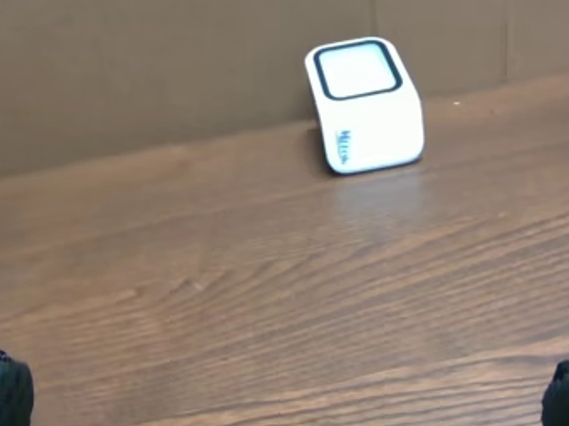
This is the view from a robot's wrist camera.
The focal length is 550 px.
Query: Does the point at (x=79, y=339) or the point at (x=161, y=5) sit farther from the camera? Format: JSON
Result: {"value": "point at (x=161, y=5)"}
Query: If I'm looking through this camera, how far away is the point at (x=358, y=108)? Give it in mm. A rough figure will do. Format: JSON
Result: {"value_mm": 474}
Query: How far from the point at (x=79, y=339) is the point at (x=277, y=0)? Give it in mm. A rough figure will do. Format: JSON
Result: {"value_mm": 387}
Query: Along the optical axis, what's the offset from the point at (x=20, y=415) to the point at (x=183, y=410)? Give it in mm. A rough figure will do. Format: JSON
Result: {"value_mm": 207}
